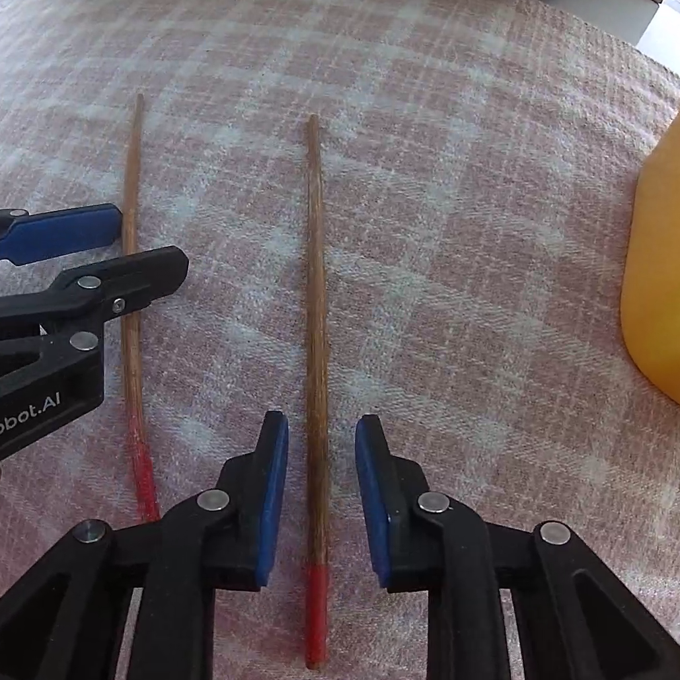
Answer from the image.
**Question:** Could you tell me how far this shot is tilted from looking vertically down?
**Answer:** About 10°.

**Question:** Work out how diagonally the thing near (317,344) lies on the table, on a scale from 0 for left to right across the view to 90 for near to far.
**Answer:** About 89°.

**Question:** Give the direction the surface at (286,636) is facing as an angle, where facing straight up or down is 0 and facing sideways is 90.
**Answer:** About 0°.

